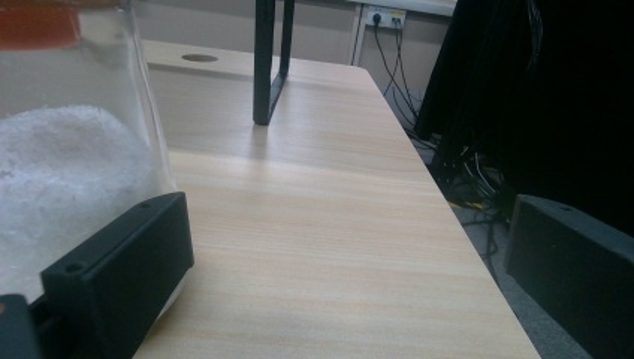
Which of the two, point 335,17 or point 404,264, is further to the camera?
point 335,17

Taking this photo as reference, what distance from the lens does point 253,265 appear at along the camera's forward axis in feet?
0.459

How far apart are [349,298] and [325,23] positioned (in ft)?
5.172

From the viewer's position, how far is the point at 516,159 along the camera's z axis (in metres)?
1.227

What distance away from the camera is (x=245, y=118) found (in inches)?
11.54

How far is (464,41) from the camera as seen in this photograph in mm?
1219

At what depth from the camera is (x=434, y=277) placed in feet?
0.480

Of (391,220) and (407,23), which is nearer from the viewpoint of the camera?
(391,220)

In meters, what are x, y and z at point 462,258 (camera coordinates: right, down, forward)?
(0.072, 0.039, 0.160)

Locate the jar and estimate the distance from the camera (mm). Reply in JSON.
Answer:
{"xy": [68, 150], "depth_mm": 74}

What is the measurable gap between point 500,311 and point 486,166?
1.426 meters

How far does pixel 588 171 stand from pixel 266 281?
121.4 cm

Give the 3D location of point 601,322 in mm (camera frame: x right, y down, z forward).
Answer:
(58, 29, 66)

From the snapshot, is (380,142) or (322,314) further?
(380,142)

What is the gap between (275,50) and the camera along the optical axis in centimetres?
155.8

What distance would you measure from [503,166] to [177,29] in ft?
5.183

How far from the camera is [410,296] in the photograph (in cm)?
13.5

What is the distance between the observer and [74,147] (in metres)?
0.075
